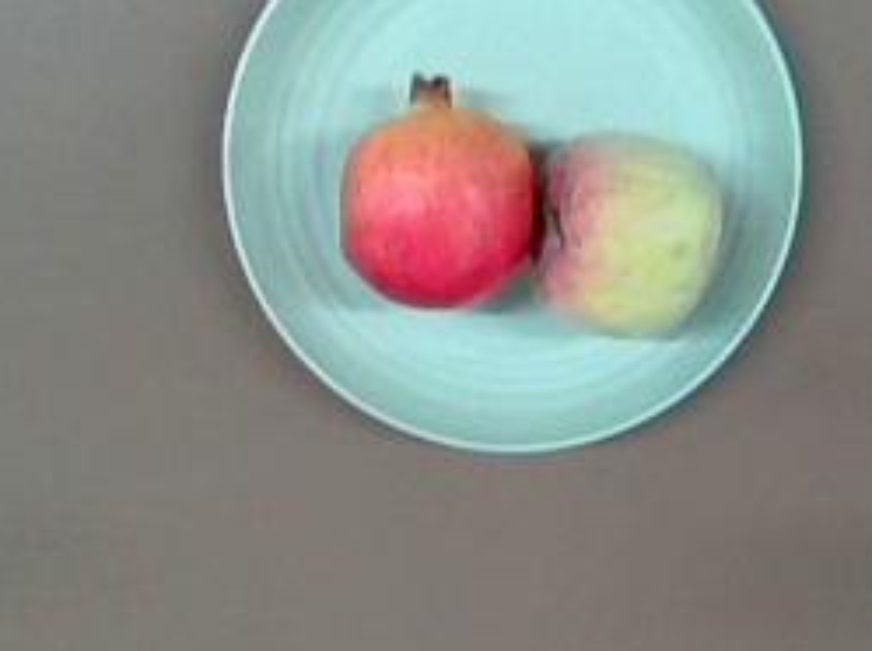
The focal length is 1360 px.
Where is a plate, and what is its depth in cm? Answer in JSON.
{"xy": [572, 8], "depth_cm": 53.5}
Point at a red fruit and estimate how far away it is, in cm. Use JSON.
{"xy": [439, 183], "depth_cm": 48.6}
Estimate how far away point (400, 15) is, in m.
0.536
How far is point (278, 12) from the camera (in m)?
0.515
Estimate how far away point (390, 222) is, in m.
0.487
